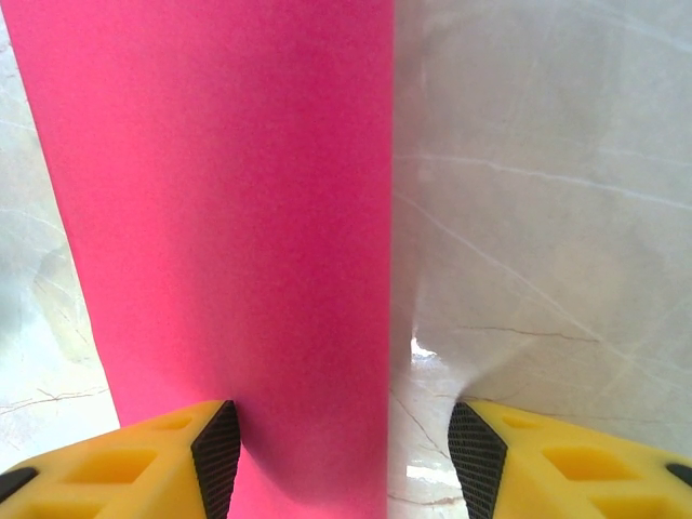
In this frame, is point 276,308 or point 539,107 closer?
point 539,107

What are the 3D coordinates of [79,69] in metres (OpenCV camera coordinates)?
(-0.054, -0.039, 0.087)

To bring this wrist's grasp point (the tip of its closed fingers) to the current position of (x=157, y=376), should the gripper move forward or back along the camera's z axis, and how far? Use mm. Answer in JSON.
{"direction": "forward", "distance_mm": 20}

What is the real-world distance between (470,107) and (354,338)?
4.9cm

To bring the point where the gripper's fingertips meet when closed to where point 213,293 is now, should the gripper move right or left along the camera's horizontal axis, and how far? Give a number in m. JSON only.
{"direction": "left", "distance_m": 0.030}

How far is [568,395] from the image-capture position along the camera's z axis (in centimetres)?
8.1

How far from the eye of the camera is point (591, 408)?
80mm

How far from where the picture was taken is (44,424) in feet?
0.486

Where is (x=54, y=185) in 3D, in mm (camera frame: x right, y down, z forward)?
(-70, -18, 102)

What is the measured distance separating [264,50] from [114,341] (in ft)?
0.285

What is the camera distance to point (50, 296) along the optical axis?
12.1 cm

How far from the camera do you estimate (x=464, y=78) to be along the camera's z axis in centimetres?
6.6

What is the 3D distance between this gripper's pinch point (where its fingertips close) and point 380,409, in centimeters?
0.8

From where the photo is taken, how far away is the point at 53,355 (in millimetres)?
131

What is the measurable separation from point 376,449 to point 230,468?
0.034m

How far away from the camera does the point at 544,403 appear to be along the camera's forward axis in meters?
0.083

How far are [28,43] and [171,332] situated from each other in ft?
0.229

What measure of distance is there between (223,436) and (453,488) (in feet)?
0.181

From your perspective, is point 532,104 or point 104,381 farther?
point 104,381

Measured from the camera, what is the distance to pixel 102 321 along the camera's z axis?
4.49 inches

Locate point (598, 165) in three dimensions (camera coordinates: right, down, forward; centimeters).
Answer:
(4.0, -1.5, 6.5)

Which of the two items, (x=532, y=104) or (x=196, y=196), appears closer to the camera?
(x=532, y=104)

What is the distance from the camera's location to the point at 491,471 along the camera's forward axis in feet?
0.241

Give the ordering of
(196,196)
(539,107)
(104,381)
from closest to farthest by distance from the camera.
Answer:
(539,107)
(196,196)
(104,381)

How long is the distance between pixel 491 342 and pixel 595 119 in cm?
4.2

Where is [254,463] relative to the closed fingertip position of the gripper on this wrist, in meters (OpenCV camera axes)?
(-0.024, 0.017, 0.017)

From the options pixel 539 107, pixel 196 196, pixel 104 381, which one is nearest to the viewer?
pixel 539 107
